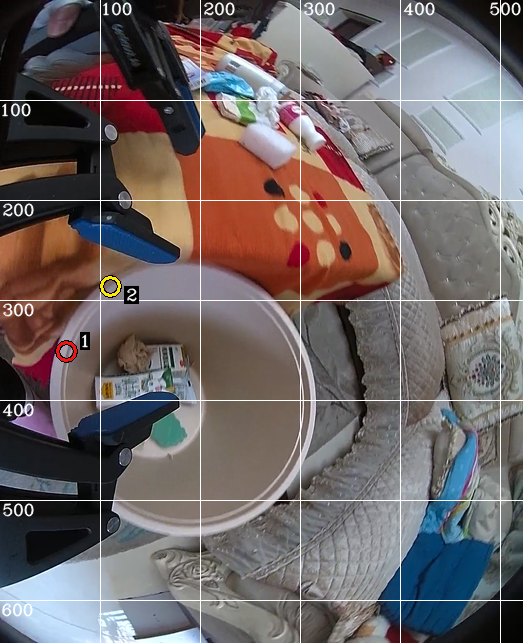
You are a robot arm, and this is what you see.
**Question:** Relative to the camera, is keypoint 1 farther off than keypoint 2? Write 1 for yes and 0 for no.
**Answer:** 0

